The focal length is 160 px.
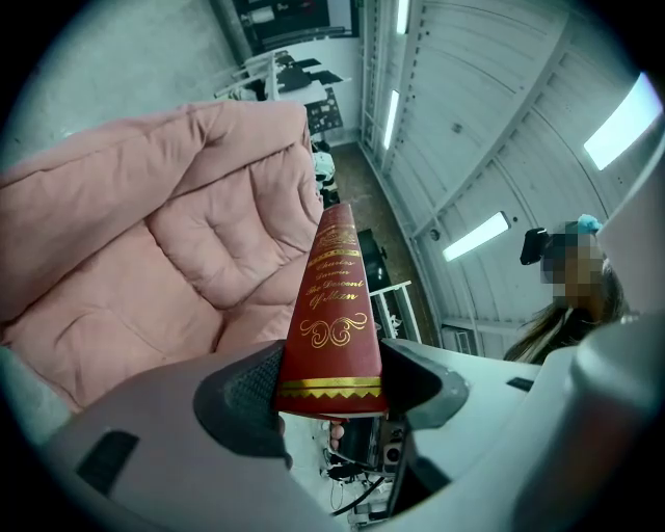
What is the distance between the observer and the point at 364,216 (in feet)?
11.612

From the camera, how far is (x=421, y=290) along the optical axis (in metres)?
3.081

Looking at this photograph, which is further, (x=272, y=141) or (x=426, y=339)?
(x=426, y=339)

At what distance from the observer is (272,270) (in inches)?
20.10

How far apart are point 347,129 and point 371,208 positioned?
8.384 feet

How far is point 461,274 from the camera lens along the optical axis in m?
2.255

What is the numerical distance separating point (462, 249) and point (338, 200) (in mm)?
2121

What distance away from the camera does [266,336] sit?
0.379 m

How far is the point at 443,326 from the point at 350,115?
5.613 metres

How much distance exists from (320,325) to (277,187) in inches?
17.28

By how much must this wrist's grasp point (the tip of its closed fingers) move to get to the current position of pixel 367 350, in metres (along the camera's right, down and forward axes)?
(0.009, -0.008, -0.037)

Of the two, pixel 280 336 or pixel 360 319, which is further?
pixel 280 336

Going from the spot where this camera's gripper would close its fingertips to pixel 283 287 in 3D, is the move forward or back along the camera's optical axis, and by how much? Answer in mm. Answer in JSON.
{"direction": "forward", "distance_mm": 390}

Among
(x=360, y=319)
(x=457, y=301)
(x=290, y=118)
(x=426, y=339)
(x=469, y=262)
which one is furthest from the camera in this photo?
(x=426, y=339)

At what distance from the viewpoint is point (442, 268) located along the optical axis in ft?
9.155

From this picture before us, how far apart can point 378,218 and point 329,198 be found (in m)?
1.423

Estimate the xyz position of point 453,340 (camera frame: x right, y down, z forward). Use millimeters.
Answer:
(2221, 1477, 2352)

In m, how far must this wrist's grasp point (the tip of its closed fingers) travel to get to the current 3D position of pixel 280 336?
0.373

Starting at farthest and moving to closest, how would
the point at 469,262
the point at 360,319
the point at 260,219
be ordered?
1. the point at 469,262
2. the point at 260,219
3. the point at 360,319

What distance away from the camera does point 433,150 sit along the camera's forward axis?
6.598 feet

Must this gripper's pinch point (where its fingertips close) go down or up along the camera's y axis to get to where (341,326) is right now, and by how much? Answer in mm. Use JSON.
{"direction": "up", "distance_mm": 19}

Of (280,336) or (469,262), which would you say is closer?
(280,336)

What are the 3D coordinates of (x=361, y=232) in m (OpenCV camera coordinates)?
(0.532, -0.591, 3.113)

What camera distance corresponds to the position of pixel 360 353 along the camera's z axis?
0.233ft

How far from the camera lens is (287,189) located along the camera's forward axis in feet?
1.394

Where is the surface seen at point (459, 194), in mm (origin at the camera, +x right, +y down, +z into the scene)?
(1807, -966, 1825)

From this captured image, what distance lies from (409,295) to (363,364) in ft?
11.274
